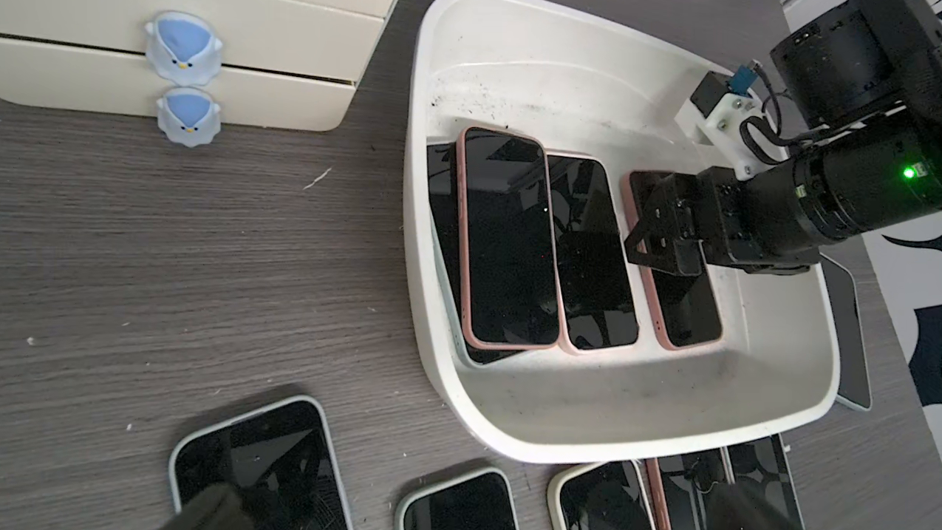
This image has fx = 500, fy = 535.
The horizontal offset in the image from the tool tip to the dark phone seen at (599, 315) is 10.0 cm right.
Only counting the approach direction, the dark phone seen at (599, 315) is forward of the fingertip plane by 24.4 cm.
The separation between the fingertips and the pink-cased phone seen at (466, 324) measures 22.0 cm.
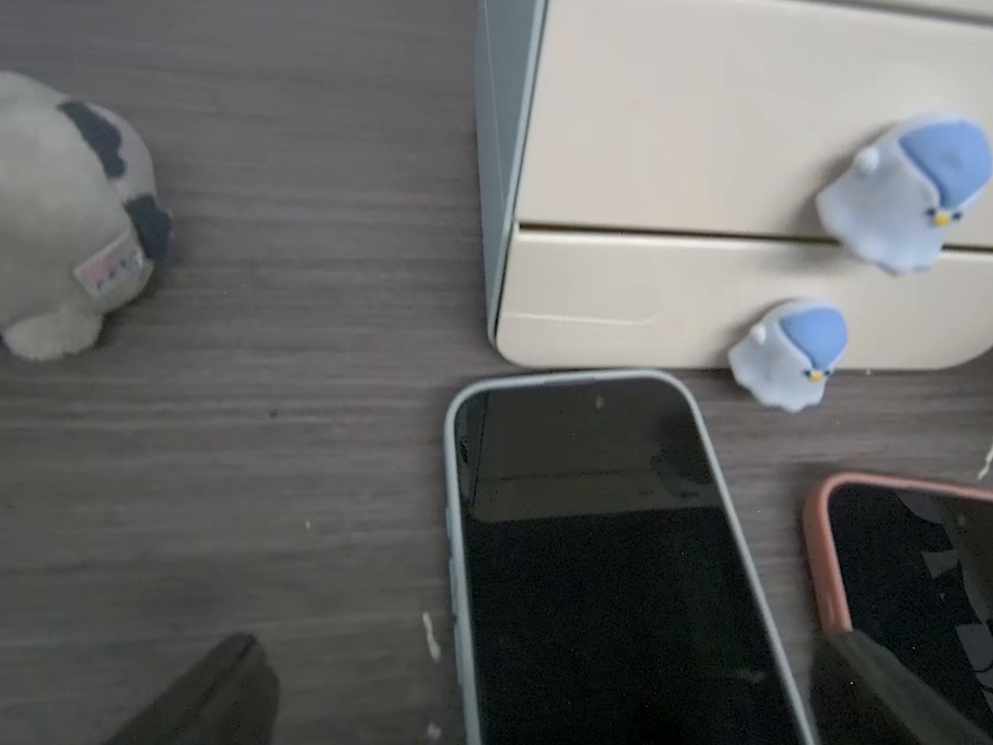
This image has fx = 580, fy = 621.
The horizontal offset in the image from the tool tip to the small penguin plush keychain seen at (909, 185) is 7.9 cm right.
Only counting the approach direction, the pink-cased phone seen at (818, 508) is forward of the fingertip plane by 6.2 cm.
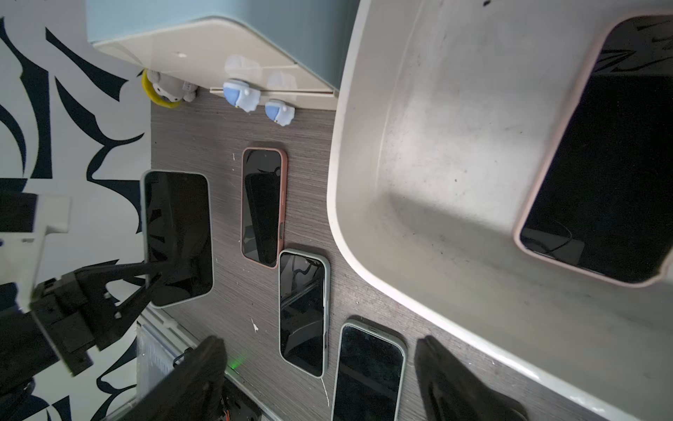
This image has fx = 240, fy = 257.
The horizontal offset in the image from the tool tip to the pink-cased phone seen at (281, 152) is 6.3 cm left.
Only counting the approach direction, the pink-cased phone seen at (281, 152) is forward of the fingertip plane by 23.8 cm.
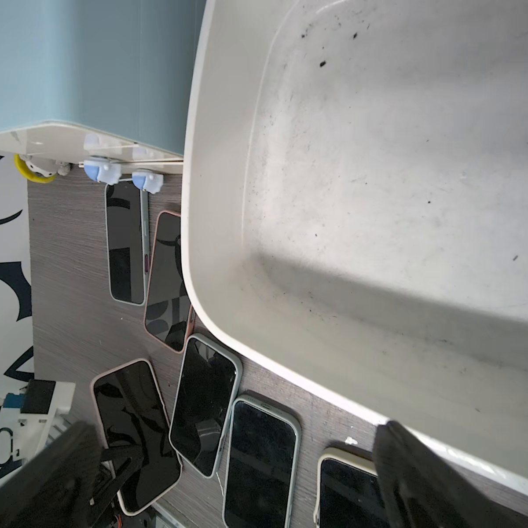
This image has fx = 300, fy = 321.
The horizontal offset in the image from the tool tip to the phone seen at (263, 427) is 1.6 cm right.
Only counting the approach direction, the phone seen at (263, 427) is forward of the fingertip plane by 14.2 cm.
